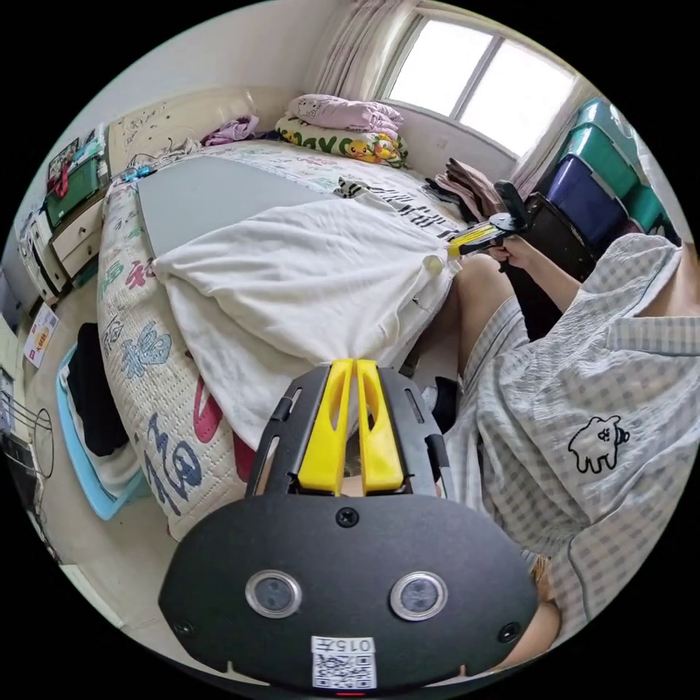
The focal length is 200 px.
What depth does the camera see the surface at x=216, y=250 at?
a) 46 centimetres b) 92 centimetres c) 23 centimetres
c) 23 centimetres
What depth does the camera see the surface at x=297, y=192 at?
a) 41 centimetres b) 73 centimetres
a) 41 centimetres
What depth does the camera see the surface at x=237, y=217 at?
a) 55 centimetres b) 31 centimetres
b) 31 centimetres
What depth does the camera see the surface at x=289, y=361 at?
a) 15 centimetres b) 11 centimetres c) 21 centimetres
c) 21 centimetres
